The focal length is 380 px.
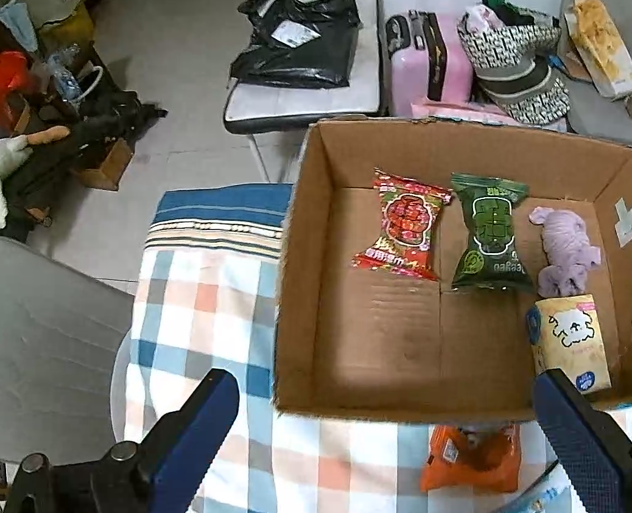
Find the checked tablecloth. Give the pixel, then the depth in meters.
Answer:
(319, 507), 0.280 meters

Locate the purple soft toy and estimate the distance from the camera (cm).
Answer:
(564,251), 29.3 cm

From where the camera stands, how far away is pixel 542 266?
13.02 inches

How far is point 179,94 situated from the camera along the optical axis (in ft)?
5.51

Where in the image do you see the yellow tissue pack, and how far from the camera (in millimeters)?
(570, 340), 253 millimeters

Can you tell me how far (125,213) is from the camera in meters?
1.42

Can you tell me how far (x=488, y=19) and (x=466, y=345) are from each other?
90.5cm

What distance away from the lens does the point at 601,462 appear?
0.05 metres

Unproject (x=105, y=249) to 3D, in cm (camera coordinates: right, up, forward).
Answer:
(-87.7, 3.1, 137.1)

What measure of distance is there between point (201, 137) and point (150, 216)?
405 mm

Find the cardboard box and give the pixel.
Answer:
(466,401)

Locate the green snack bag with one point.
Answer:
(491, 233)

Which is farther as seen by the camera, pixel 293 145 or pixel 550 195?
pixel 293 145

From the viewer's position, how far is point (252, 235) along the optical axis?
403mm

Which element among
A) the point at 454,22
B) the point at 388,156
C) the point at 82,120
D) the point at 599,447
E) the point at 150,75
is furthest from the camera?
the point at 150,75

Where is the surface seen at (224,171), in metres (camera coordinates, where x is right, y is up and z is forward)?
(-0.363, 0.325, 1.404)

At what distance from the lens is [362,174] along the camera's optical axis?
0.38 meters

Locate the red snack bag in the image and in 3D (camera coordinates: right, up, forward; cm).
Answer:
(403, 233), at (8.2, 2.2, 34.2)

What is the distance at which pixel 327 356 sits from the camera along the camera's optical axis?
33.6 centimetres

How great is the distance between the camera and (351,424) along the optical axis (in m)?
0.31

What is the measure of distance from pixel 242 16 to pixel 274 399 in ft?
7.69

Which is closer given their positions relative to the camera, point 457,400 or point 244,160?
point 457,400

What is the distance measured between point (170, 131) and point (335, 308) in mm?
1534
